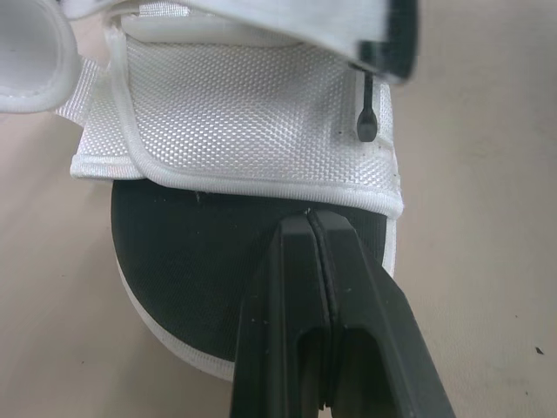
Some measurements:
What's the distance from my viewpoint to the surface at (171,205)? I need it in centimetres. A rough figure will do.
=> 11
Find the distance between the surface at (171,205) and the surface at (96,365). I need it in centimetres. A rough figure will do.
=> 5
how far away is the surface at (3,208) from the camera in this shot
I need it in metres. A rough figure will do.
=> 0.14
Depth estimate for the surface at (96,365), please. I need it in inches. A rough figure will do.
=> 4
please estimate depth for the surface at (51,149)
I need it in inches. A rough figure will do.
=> 6
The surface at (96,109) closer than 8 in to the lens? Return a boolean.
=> true
